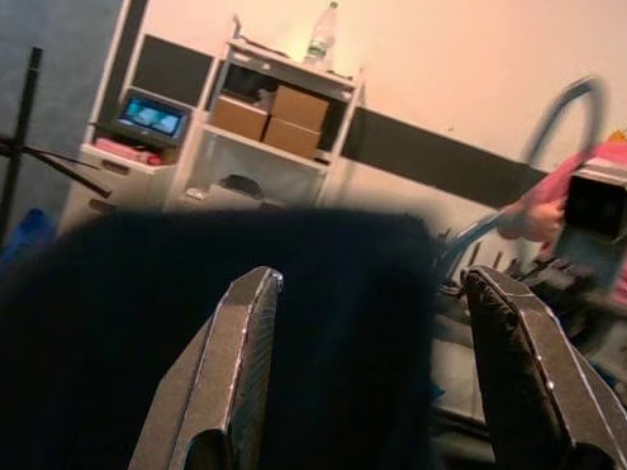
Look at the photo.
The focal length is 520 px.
farther one between the spot at pixel (x=255, y=422) and the spot at pixel (x=613, y=271): the spot at pixel (x=613, y=271)
distance the spot at pixel (x=169, y=392) to the spot at pixel (x=516, y=283): 6.3 cm
depth at the spot at pixel (x=169, y=392): 7.2 cm
